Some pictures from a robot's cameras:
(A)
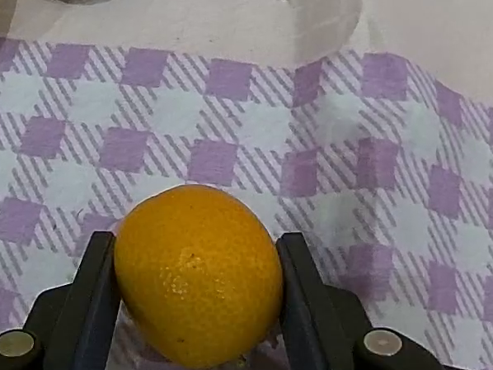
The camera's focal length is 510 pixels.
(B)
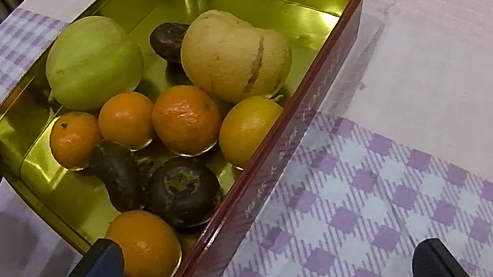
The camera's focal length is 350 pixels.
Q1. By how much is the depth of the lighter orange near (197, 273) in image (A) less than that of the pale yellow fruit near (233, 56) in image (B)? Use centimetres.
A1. 7.7

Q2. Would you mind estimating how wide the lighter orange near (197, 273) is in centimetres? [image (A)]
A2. 3.4

